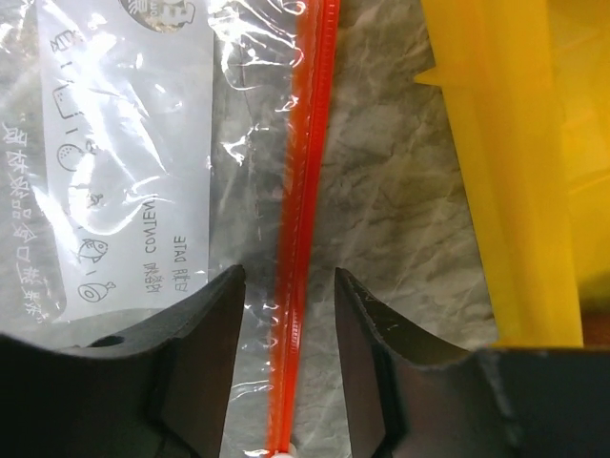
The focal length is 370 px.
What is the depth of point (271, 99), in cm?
12.6
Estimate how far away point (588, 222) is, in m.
0.159
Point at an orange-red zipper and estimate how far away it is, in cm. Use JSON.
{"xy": [316, 24], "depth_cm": 11.8}
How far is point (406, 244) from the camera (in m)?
0.156
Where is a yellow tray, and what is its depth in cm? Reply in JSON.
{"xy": [538, 258], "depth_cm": 8.8}
